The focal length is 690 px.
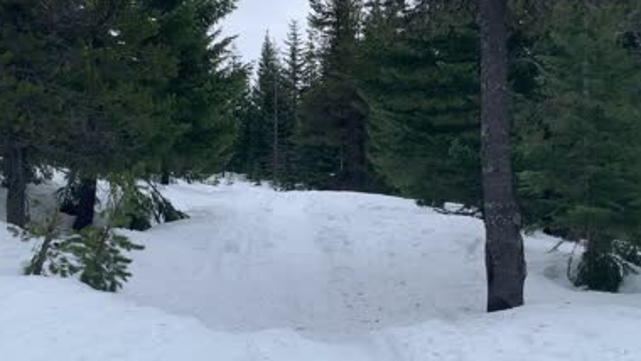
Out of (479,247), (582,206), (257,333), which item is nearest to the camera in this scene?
(257,333)

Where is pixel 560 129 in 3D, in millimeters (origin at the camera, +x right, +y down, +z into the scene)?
(4376, -933, 13001)

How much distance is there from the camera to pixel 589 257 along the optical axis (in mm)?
13240

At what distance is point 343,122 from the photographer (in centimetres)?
3592

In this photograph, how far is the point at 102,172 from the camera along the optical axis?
14.3 m

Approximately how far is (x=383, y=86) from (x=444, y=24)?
8.02m

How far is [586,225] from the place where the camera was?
12768 millimetres

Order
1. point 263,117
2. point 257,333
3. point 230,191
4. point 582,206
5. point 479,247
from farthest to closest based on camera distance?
point 263,117
point 230,191
point 479,247
point 582,206
point 257,333

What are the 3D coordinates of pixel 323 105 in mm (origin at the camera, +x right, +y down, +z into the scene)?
(96, -3870, 35915)

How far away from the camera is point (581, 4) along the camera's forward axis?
9.87 m

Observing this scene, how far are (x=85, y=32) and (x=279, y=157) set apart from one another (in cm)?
4544

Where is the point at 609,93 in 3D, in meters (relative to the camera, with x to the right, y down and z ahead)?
(5.36, -1.61, 13.32)

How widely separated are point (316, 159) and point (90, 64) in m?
29.1

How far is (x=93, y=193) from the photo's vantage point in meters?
16.6

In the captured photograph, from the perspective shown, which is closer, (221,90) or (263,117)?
(221,90)

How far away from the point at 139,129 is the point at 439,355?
8744 millimetres

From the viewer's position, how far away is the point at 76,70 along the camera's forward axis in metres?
14.1

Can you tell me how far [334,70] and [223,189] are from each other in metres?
8.21

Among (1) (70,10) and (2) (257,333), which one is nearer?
(2) (257,333)

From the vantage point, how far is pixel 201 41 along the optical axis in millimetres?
17396

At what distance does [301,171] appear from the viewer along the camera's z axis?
45.9 meters

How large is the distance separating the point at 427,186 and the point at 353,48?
55.9 ft

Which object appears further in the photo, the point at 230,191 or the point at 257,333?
the point at 230,191
